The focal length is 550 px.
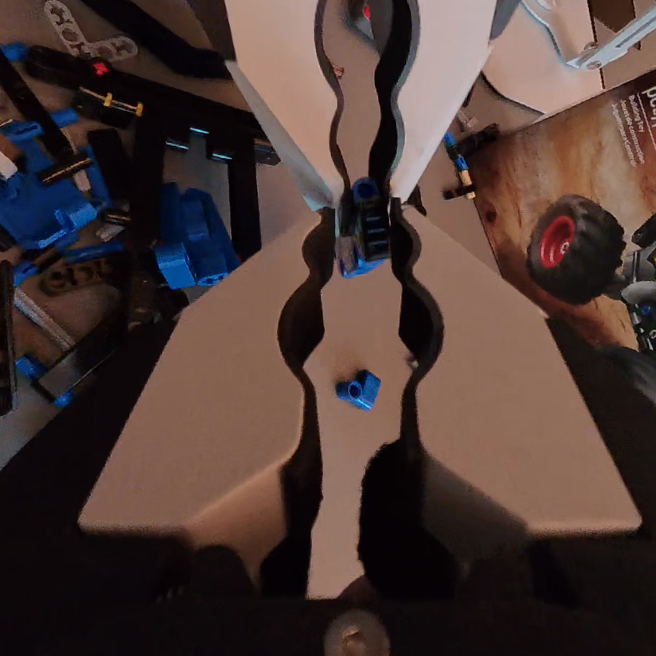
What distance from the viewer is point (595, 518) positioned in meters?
0.065

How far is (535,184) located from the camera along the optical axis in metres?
0.269

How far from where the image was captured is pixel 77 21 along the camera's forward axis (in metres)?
0.185

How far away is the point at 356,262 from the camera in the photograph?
0.161m

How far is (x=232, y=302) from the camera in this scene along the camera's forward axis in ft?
0.324

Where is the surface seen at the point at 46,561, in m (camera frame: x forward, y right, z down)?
(0.065, -0.030, 0.024)

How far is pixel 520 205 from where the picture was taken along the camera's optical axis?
28.0 centimetres

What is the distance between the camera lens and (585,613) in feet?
0.178

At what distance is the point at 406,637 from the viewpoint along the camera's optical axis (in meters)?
0.054

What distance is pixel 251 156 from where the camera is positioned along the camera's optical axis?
199 millimetres

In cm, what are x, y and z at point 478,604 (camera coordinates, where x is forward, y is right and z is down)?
(5.5, 1.5, 2.6)
